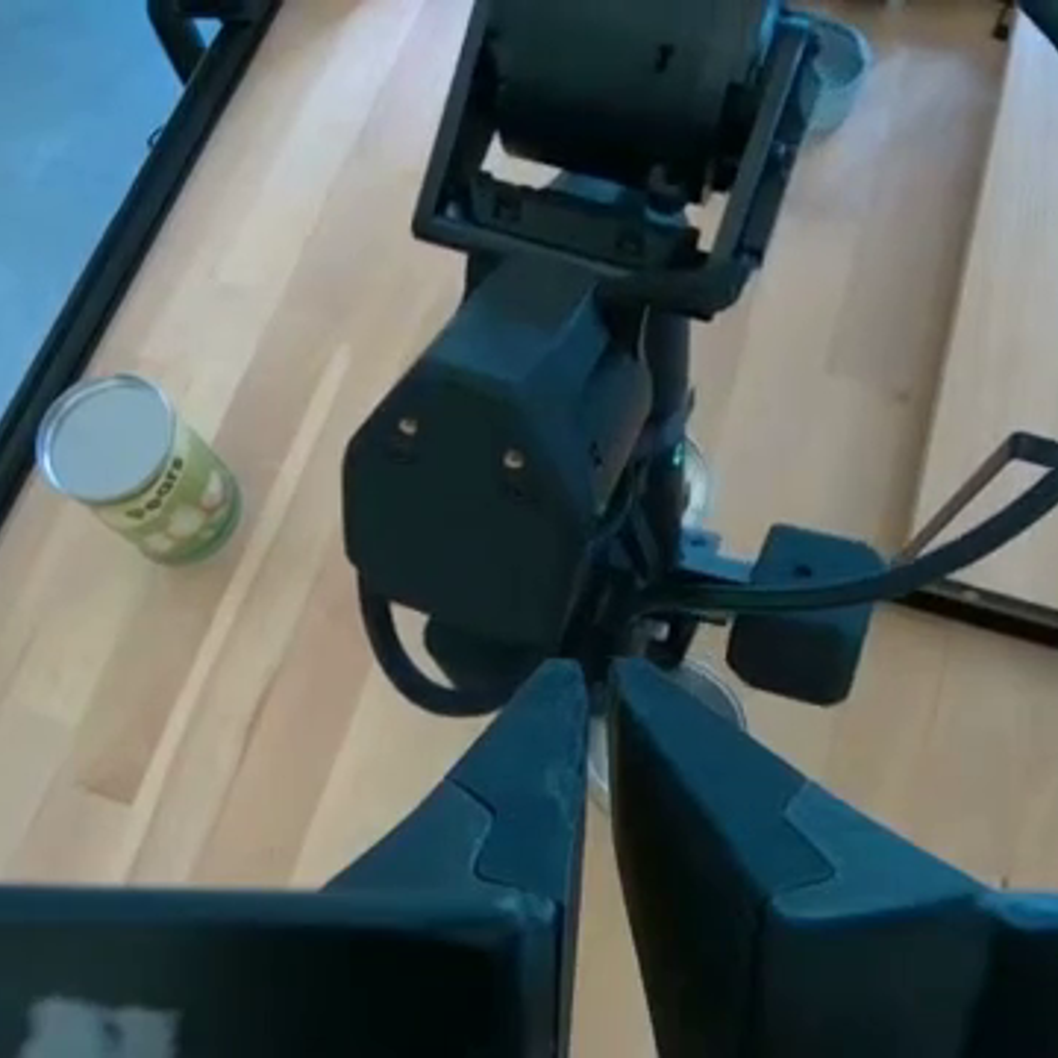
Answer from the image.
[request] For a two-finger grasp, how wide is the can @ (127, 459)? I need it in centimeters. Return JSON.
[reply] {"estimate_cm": 5.8}
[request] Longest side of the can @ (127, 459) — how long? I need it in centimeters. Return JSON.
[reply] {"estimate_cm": 11.3}
